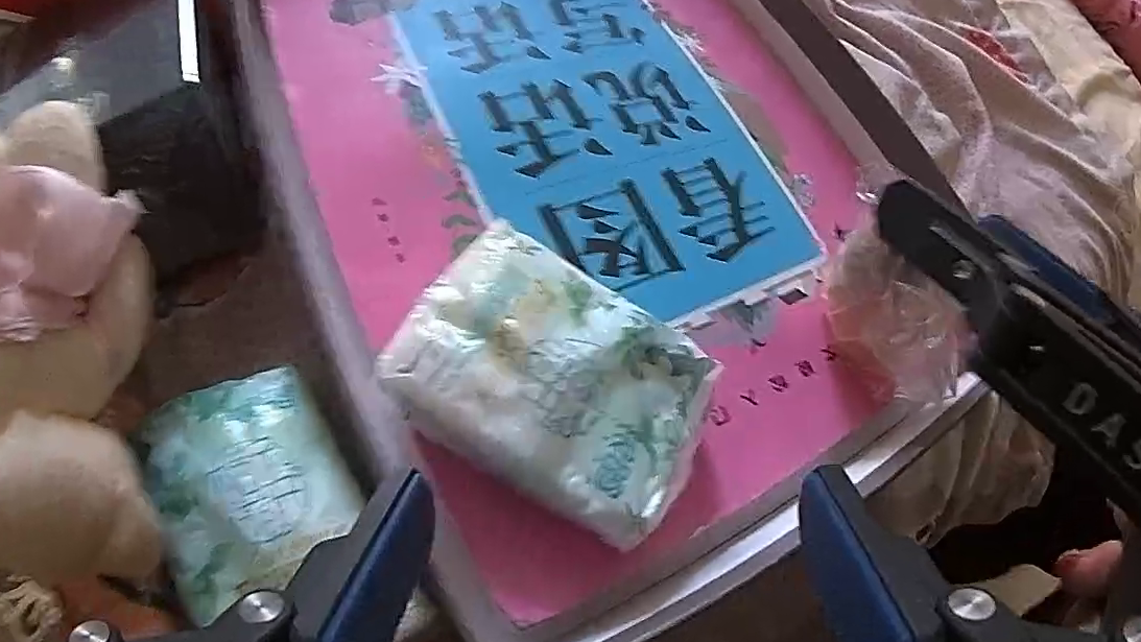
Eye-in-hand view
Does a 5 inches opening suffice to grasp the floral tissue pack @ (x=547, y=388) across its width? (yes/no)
Yes
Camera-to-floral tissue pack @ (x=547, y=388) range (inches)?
5.7 inches
